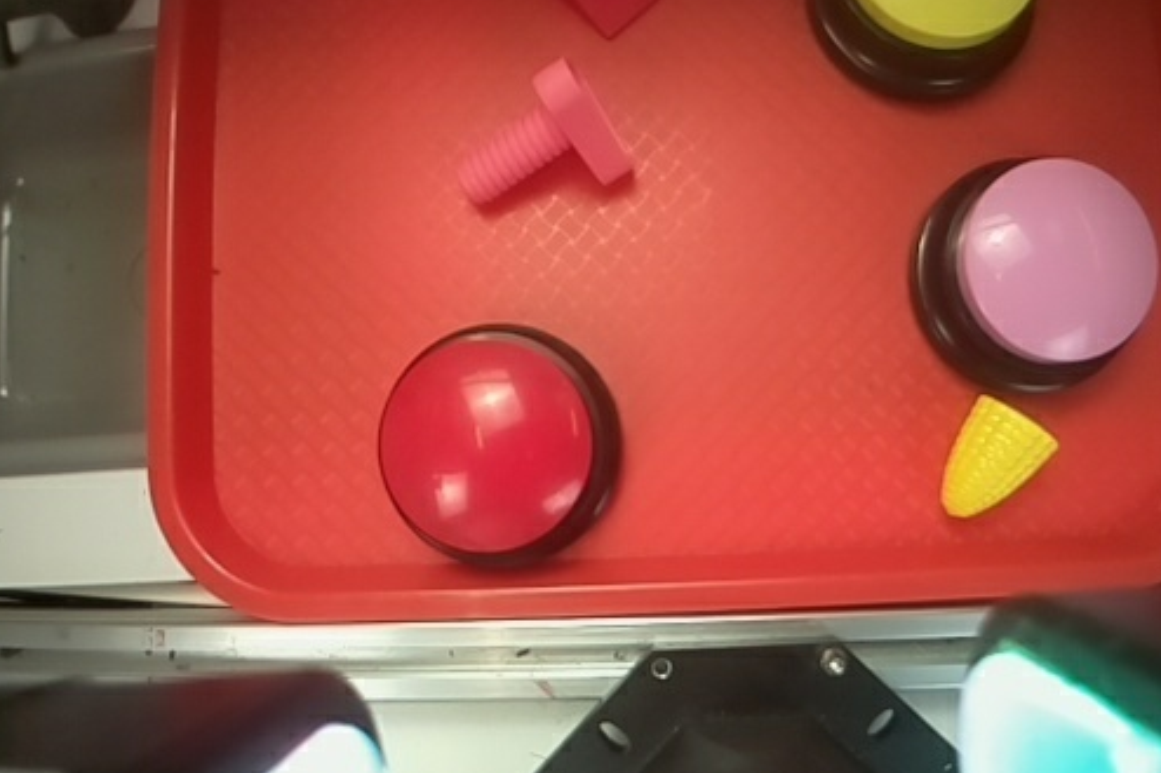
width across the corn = 0.028 m
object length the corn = 0.042 m
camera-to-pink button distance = 0.261 m
